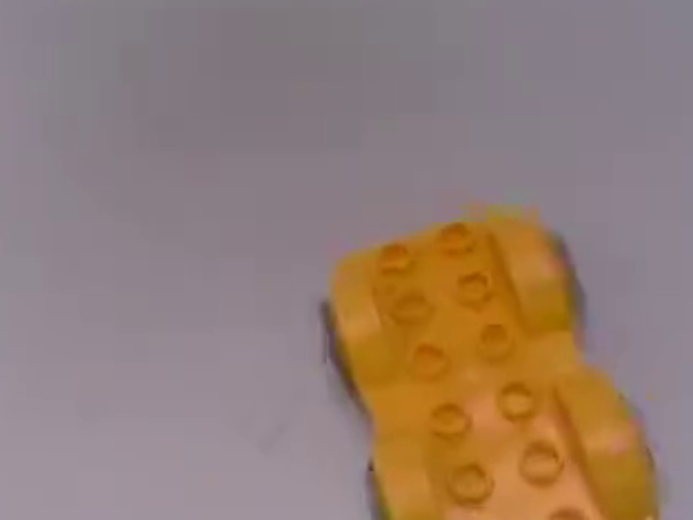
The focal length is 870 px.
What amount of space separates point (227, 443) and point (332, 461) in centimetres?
3.0

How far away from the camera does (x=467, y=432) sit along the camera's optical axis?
0.204 m

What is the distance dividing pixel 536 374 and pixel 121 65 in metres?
0.207

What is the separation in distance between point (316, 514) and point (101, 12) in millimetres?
232

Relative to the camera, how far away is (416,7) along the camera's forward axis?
1.036 ft

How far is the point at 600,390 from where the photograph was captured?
0.198m

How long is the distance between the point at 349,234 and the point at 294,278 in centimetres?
2.2

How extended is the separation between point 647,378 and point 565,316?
0.101ft

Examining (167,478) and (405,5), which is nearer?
(167,478)

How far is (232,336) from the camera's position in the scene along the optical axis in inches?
10.07

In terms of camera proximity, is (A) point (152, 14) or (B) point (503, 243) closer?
(B) point (503, 243)

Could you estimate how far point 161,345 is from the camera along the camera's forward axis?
0.259m

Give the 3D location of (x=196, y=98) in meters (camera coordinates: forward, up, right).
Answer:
(0.314, 0.058, -0.054)

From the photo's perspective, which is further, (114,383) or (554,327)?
(114,383)

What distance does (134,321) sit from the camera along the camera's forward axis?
10.46 inches

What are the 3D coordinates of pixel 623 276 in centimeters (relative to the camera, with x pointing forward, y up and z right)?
(24.3, -0.5, 7.3)

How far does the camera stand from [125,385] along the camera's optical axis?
253 mm

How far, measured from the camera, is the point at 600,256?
0.812 ft

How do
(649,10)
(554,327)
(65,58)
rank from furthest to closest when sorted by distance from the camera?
1. (65,58)
2. (649,10)
3. (554,327)

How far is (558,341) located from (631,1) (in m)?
0.137

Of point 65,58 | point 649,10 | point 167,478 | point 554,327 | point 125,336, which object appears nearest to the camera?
point 554,327

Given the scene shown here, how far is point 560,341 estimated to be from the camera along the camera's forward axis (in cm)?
21.3

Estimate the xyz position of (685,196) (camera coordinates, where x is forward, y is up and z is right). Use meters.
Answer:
(0.253, 0.017, 0.092)
